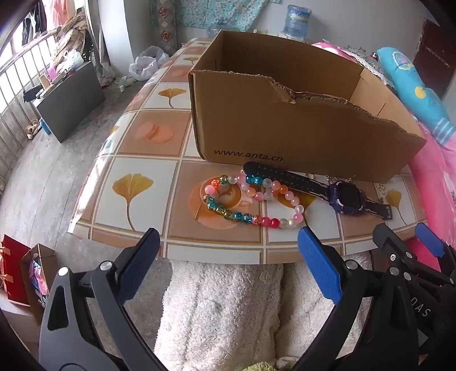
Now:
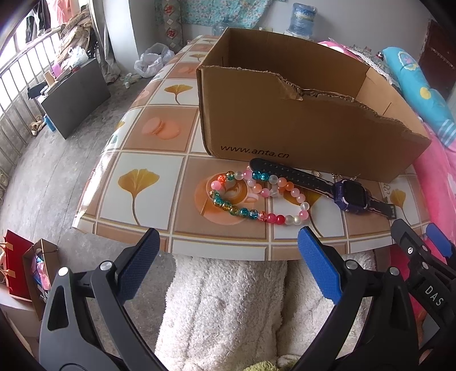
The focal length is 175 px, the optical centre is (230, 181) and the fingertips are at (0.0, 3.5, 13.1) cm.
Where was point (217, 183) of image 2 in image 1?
[211, 188]
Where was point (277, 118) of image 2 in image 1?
[268, 121]
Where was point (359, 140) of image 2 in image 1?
[353, 142]
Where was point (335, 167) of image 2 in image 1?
[330, 169]
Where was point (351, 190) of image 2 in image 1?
[346, 191]
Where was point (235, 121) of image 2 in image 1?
[227, 125]
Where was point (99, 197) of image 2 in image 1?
[94, 201]
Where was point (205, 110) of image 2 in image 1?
[197, 115]
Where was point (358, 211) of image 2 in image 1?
[353, 212]
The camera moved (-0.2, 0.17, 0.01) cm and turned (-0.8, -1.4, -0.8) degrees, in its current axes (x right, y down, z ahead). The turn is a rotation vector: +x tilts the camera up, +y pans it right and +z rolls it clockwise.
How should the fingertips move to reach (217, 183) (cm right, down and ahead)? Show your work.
Match in image 1: (211, 188)
Lens distortion: small
With the camera's turn undone = (211, 188) rotated by (0.8, 1.4, 0.8) degrees = (215, 185)
Disparity in x = 215 − 217 = -2 px, too small to triangulate
Depth by eye ≈ 19.0 cm
Right of the camera = (x − centre x) × depth / focal length = (217 − 230) × 19.0 / 175 = -1.4 cm
Down from the camera = (y − centre y) × depth / focal length = (183 − 181) × 19.0 / 175 = 0.2 cm
From the fingertips = (right, down, depth) − fingertips = (-1.4, 0.2, 19.0) − (0.0, 3.5, 13.1) = (-1.4, -3.3, 5.9) cm
Would the fingertips close on that exact spot? no
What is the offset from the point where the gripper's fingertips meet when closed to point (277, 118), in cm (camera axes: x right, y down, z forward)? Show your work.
Match in image 1: (268, 121)
Lens distortion: small
With the camera's turn undone = (268, 121) rotated by (0.8, 1.4, 0.8) degrees = (274, 118)
Disparity in x = 274 − 277 = -3 px, too small to triangulate
Depth by eye ≈ 15.2 cm
Right of the camera ≈ 4.4 cm
Down from the camera ≈ -5.9 cm
From the fingertips = (right, down, depth) − fingertips = (4.4, -5.9, 15.2) − (0.0, 3.5, 13.1) = (4.4, -9.4, 2.1) cm
Would the fingertips close on that exact spot? no
